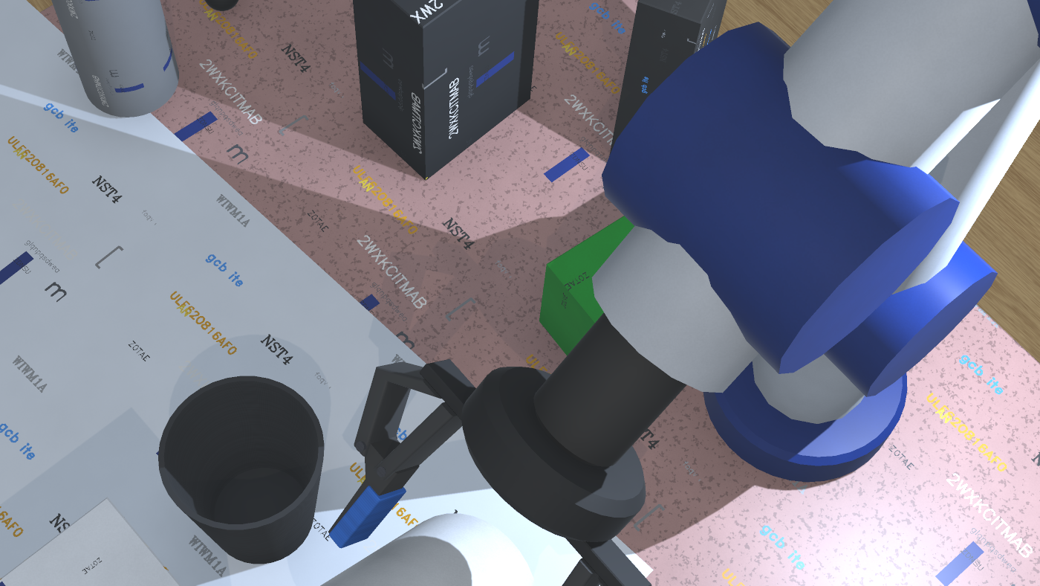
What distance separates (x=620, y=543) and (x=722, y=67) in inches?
15.71

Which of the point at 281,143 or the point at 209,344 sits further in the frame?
the point at 281,143

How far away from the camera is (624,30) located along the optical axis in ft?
3.388

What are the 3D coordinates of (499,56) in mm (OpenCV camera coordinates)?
(-13, -147, 922)

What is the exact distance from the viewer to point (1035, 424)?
909mm

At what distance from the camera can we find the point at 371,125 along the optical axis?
0.979 meters

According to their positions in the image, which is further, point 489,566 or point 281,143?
point 281,143

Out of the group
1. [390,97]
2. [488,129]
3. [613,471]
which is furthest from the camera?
[488,129]

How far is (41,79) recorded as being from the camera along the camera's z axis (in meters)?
0.991

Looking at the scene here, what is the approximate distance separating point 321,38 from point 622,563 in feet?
1.742

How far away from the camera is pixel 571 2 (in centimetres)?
104.2

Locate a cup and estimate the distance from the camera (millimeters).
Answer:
[245,465], 862 millimeters

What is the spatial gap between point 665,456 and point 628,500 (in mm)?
296

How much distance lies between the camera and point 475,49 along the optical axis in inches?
35.09

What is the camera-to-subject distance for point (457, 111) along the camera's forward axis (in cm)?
93.2

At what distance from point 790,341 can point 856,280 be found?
0.102 feet

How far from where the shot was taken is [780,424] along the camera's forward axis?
863 millimetres

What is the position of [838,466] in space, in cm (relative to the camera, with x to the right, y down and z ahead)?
(18.5, 10.1, 86.2)
